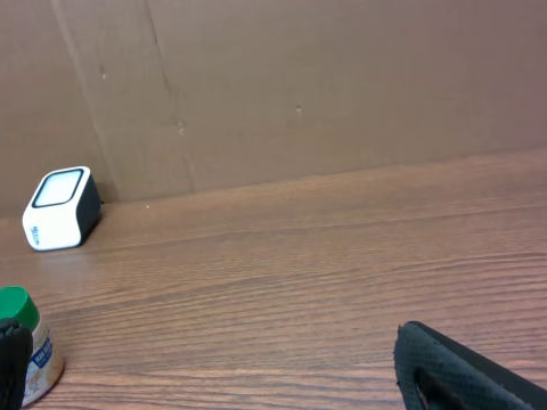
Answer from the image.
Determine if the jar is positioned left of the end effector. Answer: Yes.
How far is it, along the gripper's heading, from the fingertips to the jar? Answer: Roughly 17.5 centimetres.
